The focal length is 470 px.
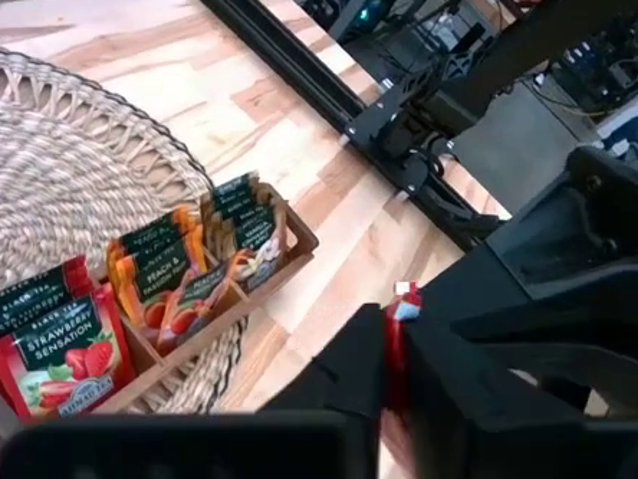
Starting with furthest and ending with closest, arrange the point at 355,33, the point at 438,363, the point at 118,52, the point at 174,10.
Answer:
the point at 355,33 > the point at 174,10 > the point at 118,52 > the point at 438,363

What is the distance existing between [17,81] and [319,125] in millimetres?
325

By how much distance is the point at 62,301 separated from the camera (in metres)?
0.26

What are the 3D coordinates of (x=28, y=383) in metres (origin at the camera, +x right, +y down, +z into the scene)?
(-0.147, 0.073, 0.243)

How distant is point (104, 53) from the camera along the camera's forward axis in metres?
0.47

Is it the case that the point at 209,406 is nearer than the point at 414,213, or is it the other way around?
the point at 209,406

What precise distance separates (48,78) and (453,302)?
423mm

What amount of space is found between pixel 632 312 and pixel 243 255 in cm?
27.3

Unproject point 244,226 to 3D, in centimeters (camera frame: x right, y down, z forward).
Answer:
(-5.3, -0.9, 34.2)

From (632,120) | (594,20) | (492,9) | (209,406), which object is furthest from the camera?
(632,120)

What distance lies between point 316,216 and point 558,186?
1.240 ft

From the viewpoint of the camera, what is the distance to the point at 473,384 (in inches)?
2.58

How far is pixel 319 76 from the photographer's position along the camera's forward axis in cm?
63.7

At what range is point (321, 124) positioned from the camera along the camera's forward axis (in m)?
0.61

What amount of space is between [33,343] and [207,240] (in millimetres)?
122

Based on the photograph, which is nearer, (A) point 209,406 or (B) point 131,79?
(A) point 209,406

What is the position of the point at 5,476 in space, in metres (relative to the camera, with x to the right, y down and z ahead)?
(-0.024, 0.018, 0.037)

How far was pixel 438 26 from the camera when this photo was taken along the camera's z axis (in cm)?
299.5

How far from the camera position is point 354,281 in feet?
1.61

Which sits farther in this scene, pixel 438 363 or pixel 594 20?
pixel 594 20

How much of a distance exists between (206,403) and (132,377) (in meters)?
0.06

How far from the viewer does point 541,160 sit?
10.890ft

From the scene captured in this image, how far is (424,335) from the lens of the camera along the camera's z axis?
0.09 m
